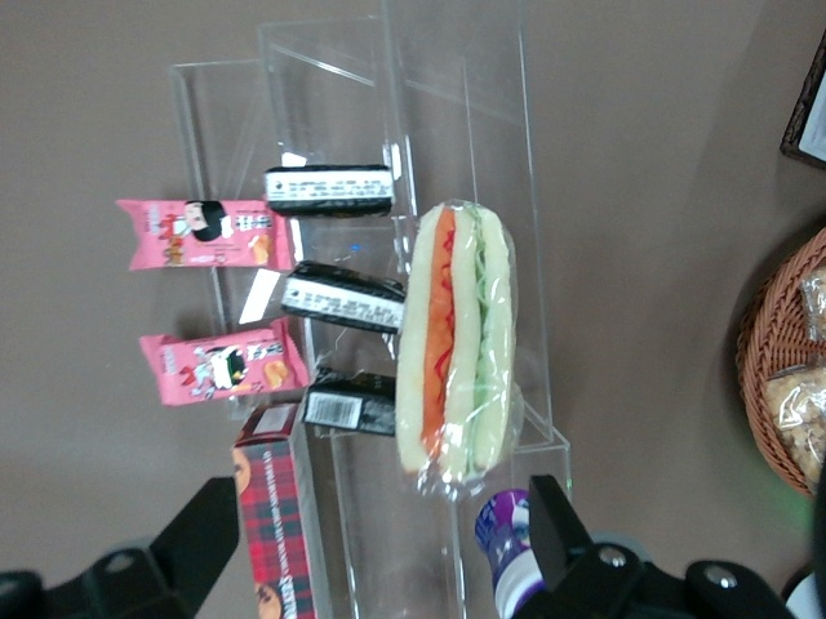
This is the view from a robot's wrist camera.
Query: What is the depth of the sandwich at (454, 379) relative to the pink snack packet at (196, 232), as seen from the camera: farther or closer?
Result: Closer.
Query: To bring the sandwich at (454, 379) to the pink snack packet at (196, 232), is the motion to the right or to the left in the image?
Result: Left.
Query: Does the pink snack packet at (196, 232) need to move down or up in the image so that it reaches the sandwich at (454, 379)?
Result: Down.
